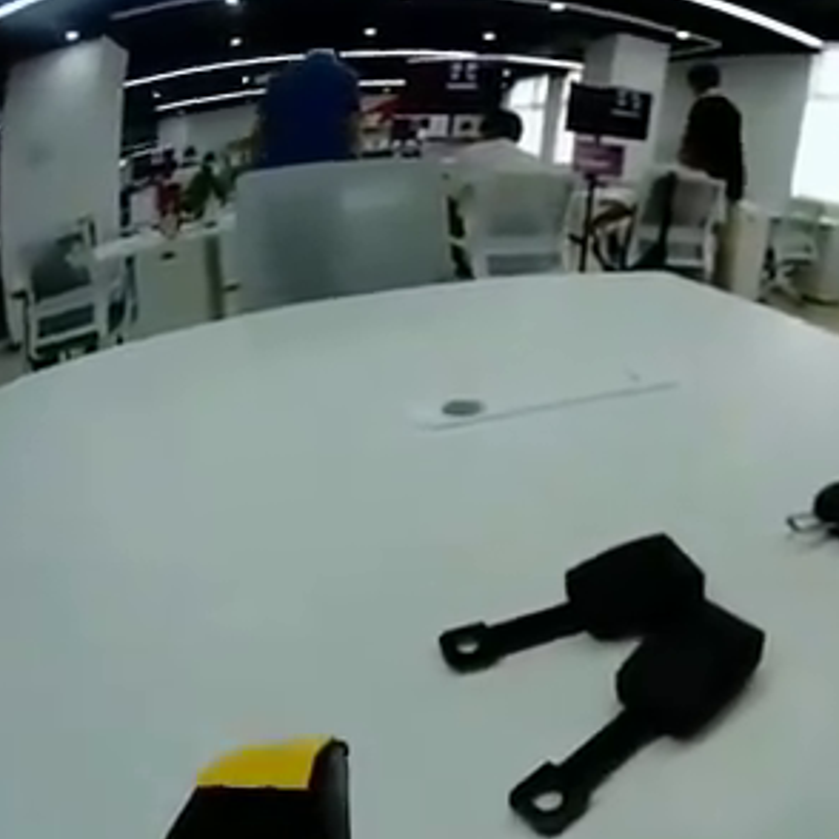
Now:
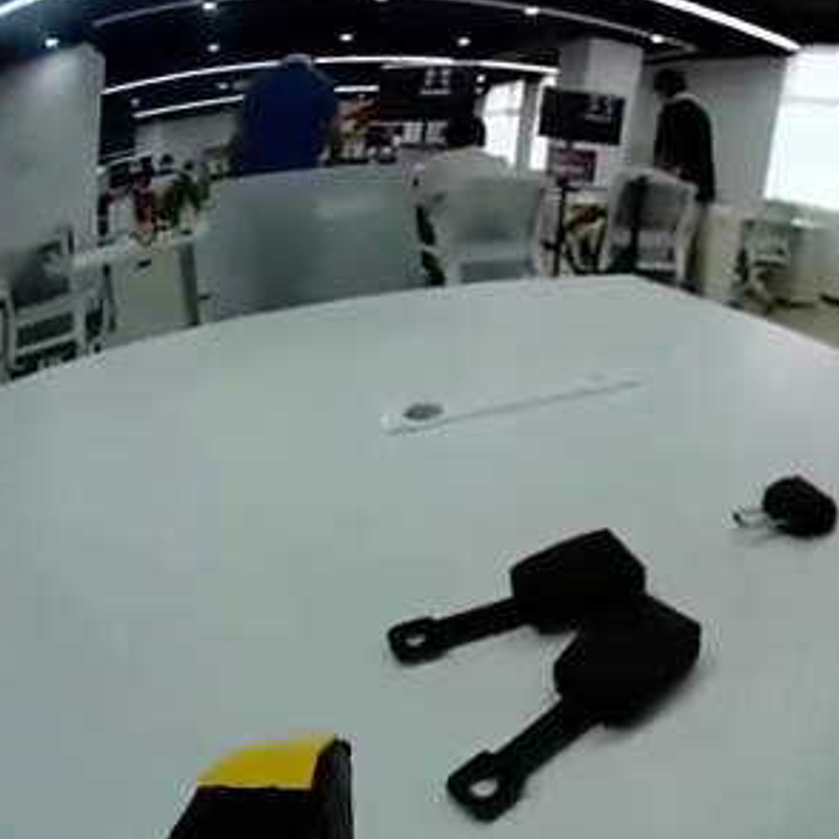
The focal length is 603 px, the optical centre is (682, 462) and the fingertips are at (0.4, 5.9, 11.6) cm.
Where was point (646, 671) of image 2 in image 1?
[709, 680]
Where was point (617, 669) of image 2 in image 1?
[681, 678]
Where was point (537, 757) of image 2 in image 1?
[602, 769]
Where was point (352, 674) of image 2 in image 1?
[398, 681]
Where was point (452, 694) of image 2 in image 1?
[509, 703]
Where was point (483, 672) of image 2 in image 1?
[541, 679]
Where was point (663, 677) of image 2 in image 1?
[727, 686]
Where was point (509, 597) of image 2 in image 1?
[565, 603]
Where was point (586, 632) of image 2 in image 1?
[649, 639]
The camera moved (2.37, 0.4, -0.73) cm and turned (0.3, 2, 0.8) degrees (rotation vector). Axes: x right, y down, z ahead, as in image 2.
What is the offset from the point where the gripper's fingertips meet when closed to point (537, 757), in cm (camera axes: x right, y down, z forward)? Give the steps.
In image 1: (602, 769)
Lens distortion: too large to triangulate
Depth ~ 25.5 cm
Right of the camera ~ -6.8 cm
Down from the camera ~ 13.9 cm
Offset = (right, down, depth) - fingertips = (-6.8, 13.9, 25.5) - (0.4, 5.9, 11.6) = (-7.2, 8.0, 13.9) cm
Between the fingers? no
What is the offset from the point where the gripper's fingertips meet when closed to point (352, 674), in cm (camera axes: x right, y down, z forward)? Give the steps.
In image 1: (398, 681)
Lens distortion: too large to triangulate
Depth ~ 27.7 cm
Right of the camera ~ -17.9 cm
Down from the camera ~ 11.5 cm
Offset = (right, down, depth) - fingertips = (-17.9, 11.5, 27.7) - (0.4, 5.9, 11.6) = (-18.3, 5.6, 16.1) cm
Between the fingers? no
